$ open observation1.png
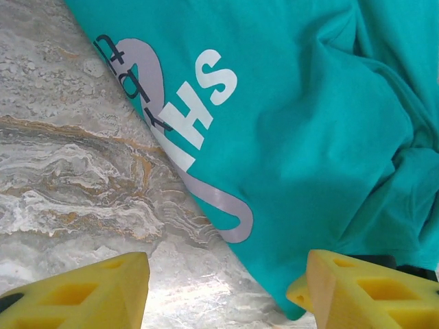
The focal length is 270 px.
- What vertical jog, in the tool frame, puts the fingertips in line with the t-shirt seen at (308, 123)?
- up by 0.7in
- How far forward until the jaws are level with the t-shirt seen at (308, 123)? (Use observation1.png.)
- about 4.2in
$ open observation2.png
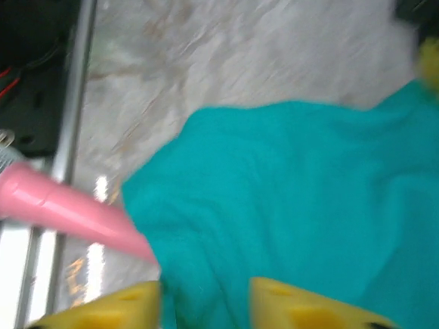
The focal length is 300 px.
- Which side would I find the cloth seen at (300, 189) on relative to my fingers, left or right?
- right
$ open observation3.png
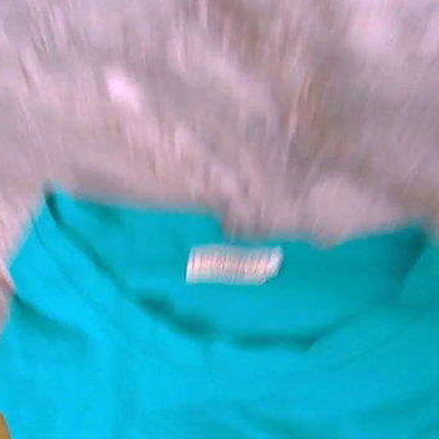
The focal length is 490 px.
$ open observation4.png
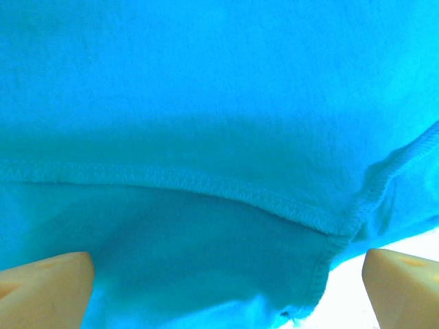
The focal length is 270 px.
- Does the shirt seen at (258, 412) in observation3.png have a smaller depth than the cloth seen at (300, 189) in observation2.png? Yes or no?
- no
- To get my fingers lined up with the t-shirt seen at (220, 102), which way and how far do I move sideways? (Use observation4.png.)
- left by 0.1in
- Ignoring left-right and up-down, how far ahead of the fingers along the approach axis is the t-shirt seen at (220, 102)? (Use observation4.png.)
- about 1.3in
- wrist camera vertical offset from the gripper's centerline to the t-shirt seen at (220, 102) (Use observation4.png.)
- up by 1.9in
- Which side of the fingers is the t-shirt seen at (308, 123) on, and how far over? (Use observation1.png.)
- right by 2.2in
